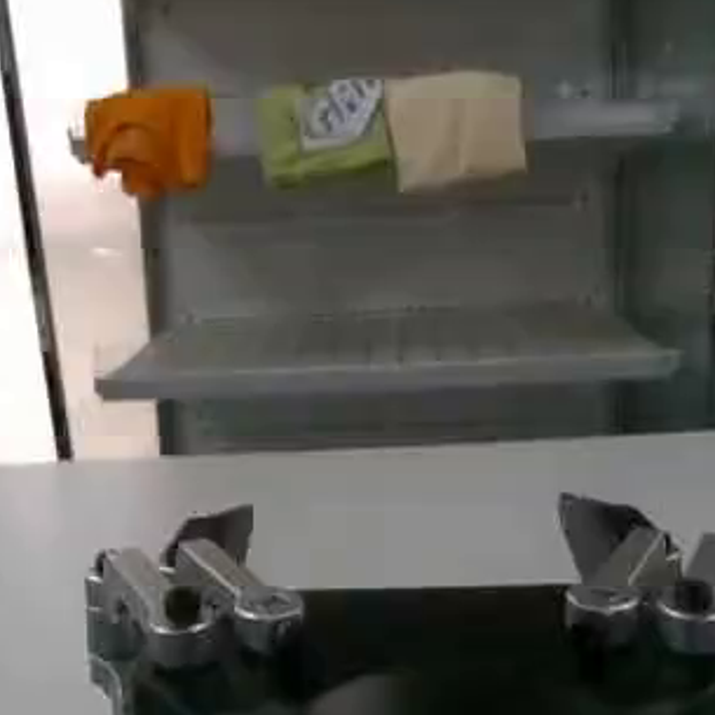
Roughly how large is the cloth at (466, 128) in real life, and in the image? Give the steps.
Physical size ≈ 18.6 cm
Opposite edges: (392, 138), (520, 122)
Size in the image = √((520 − 392)² + (138 − 122)²) = 129 px
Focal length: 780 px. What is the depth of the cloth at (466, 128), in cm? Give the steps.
Distance from the camera = focal length × physical size / size in the image = 780 × 18.6 / 129 = 112.5 cm
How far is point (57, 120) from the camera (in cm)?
170.5
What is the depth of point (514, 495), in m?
0.56
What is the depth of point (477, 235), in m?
1.52
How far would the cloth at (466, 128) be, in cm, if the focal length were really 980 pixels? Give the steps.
Distance from the camera = focal length × physical size / size in the image = 980 × 18.6 / 129 = 141.3 cm
